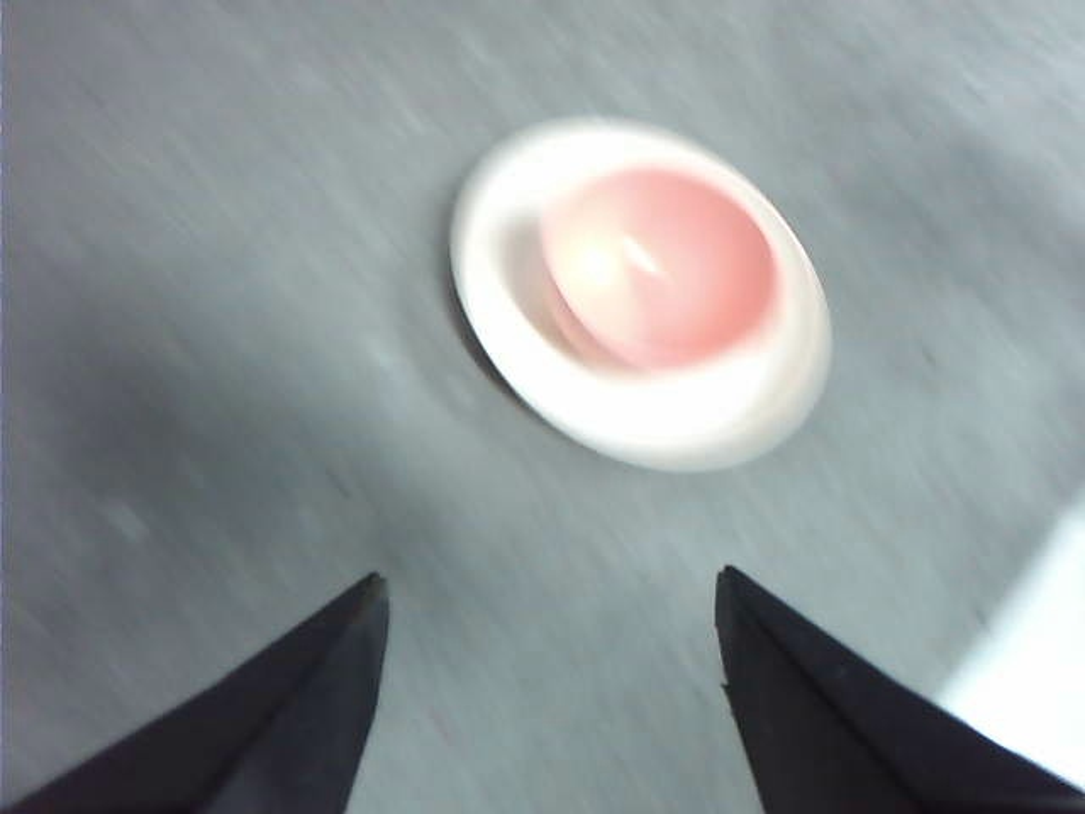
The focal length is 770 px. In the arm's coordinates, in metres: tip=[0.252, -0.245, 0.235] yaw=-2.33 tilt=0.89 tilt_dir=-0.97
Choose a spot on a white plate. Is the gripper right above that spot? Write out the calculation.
White plate: at (721, 411)
Going straight down, the gripper lands at: (429, 741)
Error right in the picture ≈ 0.136 m
Error up in the picture ≈ 0.156 m
Picture right, in the arm's axes = (cos(yaw), sin(yaw)) = (cos(-2.33), sin(-2.33)) = (-0.688, -0.725)
Picture up, in the arm's axes = (-sin(yaw), cos(yaw)) = (0.725, -0.688)
Move = error right × picture right + error up × picture up = 0.136 × (-0.688, -0.725) + 0.156 × (0.725, -0.688) = (0.020, -0.206) m
New position = tip + move = (0.252, -0.245) + (0.020, -0.206) = (0.272, -0.451) m
Distance to move = √(0.020² + (-0.206)²) = 0.207 m
Lined up (within 0.02 m)? 0.207 ≥ 0.02, so no
